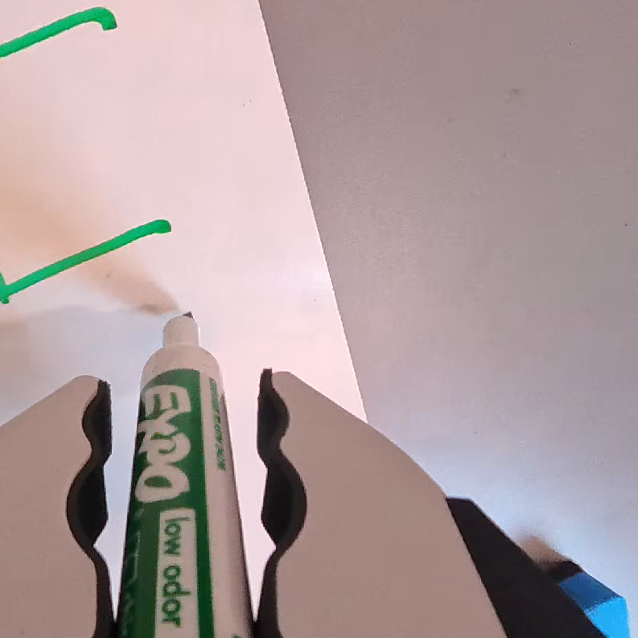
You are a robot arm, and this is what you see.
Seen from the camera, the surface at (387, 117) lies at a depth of 17.6 cm.
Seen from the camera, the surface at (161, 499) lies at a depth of 8.5 cm.
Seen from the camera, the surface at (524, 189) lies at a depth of 19.6 cm.
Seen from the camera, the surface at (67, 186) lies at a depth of 14.5 cm.
